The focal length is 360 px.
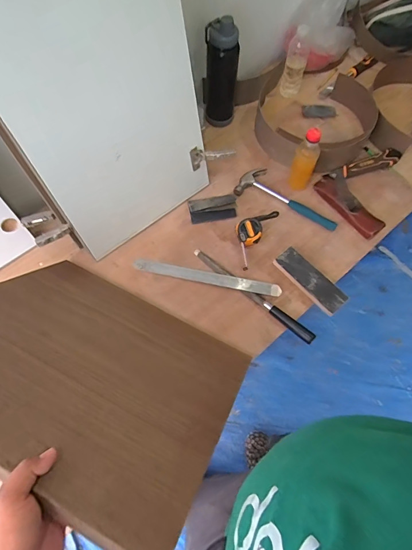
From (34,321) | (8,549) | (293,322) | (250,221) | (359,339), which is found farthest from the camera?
(359,339)

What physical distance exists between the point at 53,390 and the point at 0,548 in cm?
18.6

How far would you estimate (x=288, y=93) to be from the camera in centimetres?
103.8

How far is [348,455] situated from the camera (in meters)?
0.292

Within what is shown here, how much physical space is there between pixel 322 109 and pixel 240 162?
0.325m

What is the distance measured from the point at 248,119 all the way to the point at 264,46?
0.887 ft

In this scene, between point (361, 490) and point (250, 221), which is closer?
point (361, 490)

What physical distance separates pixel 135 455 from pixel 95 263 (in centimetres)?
49.2

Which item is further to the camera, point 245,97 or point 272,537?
point 245,97

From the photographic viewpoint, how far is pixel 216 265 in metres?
0.824

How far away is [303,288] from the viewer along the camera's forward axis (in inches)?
30.81

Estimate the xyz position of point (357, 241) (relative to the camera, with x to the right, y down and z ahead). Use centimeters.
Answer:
(35.6, -7.9, 83.3)

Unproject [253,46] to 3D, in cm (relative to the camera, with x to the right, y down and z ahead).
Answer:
(14.7, -70.2, 109.2)

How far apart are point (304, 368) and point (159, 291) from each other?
75.5 cm

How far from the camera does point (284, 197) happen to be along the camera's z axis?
0.883m

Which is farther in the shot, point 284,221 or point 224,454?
point 224,454

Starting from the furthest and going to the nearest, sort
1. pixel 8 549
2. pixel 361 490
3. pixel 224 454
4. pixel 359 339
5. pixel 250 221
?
pixel 359 339, pixel 224 454, pixel 250 221, pixel 8 549, pixel 361 490

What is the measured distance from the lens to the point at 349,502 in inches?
9.94

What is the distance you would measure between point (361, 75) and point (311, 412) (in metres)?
1.113

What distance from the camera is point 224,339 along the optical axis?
0.753m

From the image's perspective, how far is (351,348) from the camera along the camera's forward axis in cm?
133.6

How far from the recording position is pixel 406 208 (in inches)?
34.35

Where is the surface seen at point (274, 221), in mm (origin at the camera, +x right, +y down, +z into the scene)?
(168, -132, 872)
